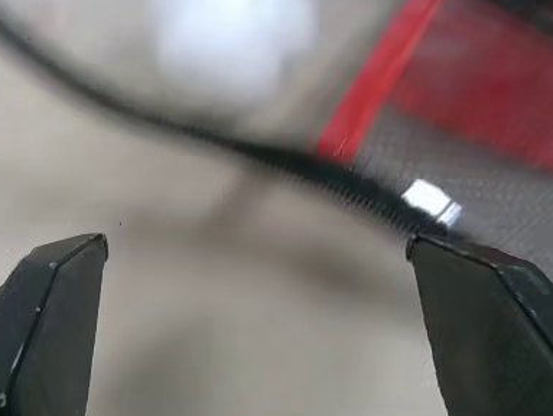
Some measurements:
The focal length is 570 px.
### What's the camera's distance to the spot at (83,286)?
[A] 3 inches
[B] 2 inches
A

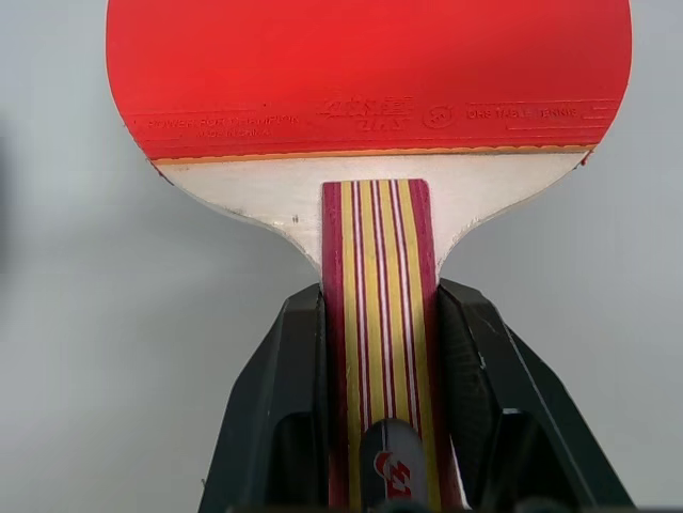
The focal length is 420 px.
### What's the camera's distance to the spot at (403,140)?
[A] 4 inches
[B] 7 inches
A

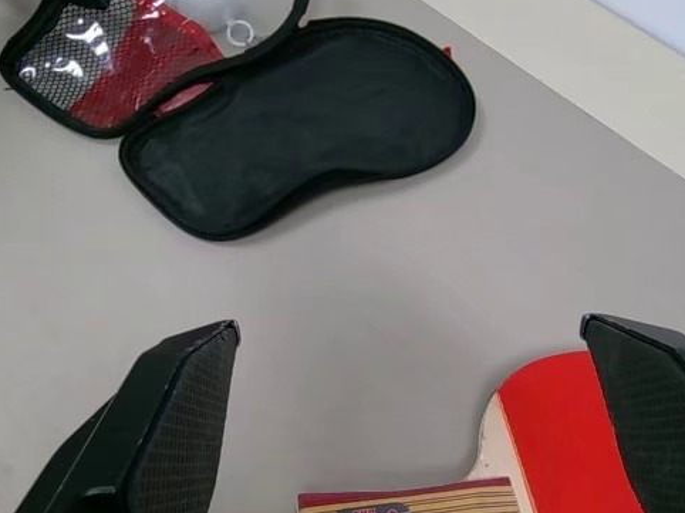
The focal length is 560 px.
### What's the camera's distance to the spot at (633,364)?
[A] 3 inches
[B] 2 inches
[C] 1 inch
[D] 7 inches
A

